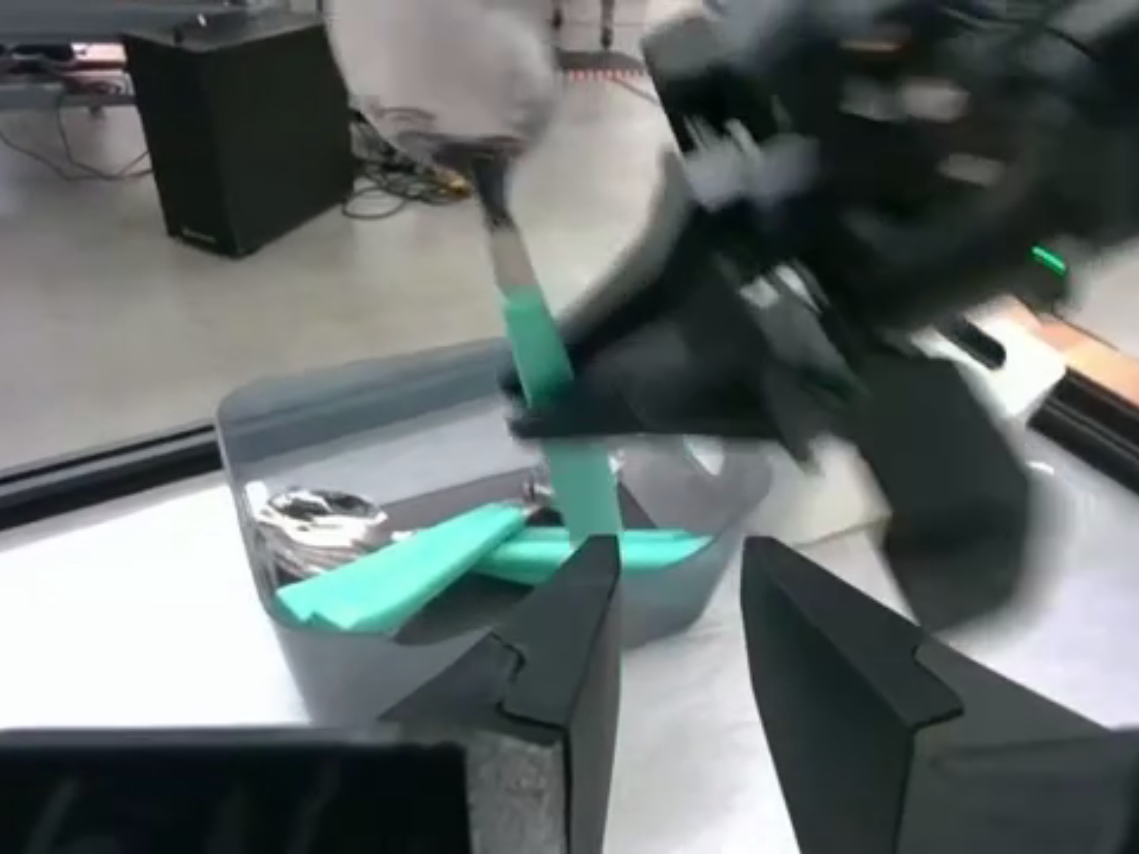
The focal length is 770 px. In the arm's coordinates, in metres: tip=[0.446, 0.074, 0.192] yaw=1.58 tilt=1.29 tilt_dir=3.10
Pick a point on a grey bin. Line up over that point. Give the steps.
Grey bin: at (323, 428)
Spot straight below the gripper: below the picture
Offset right in the picture ≈ -0.133 m
Offset up in the picture ≈ 0.246 m
Picture right, in the arm's axes = (cos(yaw), sin(yaw)) = (cos(1.58), sin(1.58)) = (-0.009, 1.000)
Picture up, in the arm's axes = (-sin(yaw), cos(yaw)) = (-1.000, -0.009)
Move = offset right × picture right + offset up × picture up = -0.133 × (-0.009, 1.000) + 0.246 × (-1.000, -0.009) = (-0.245, -0.135) m
New position = tip + move = (0.446, 0.074) + (-0.245, -0.135) = (0.201, -0.061) m
Length of the move = √((-0.245)² + (-0.135)²) = 0.280 m
Lined up already (within 0.02 m)? 0.280 ≥ 0.02, so no
